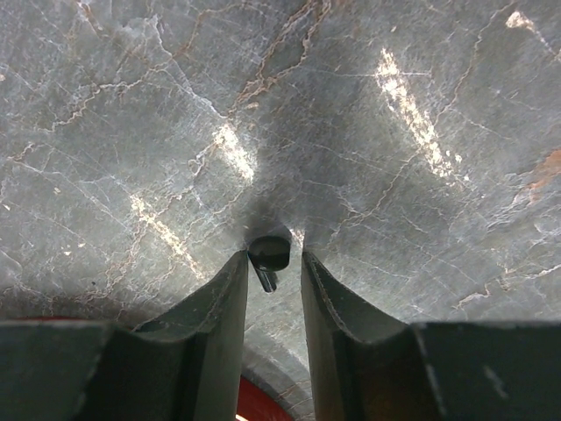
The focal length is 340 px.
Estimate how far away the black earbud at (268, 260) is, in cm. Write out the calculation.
Real size ≈ 1.7 cm
Edge pixels: (248, 250), (283, 269)
Size in the image = √((283 - 248)² + (269 - 250)²) = 40 px
Depth = focal length · real size / size in the image = 340 · 1.7 / 40 = 14.4 cm
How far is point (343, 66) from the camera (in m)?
0.113
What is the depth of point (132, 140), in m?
0.135
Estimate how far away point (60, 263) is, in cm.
17.1
